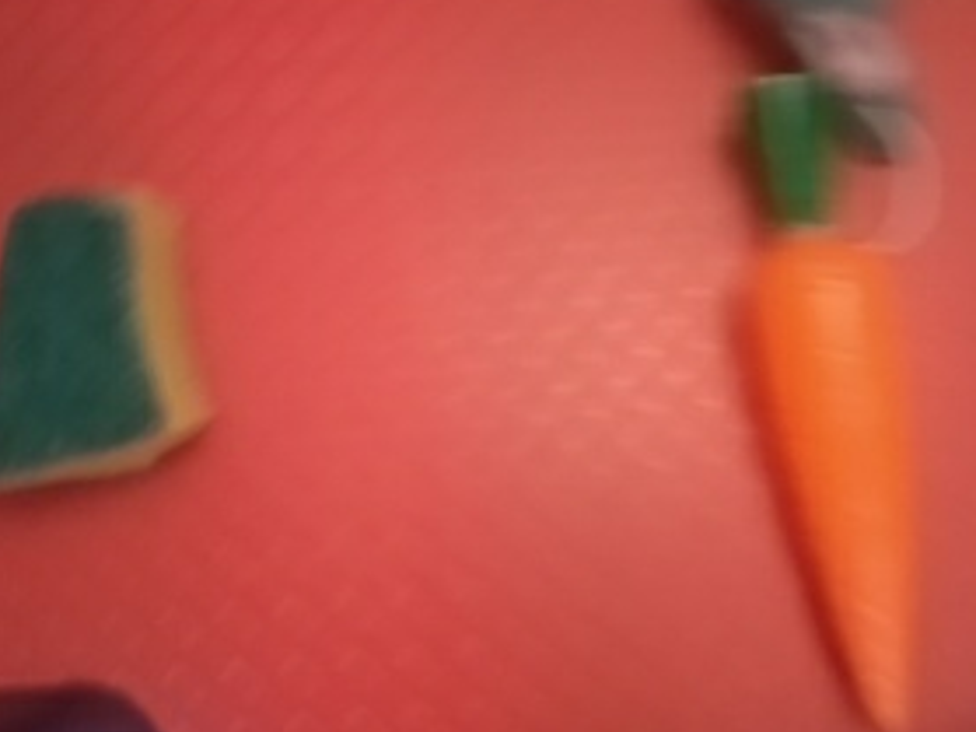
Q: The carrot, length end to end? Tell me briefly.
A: Probably 3.8 in.
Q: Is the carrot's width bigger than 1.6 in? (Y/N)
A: N
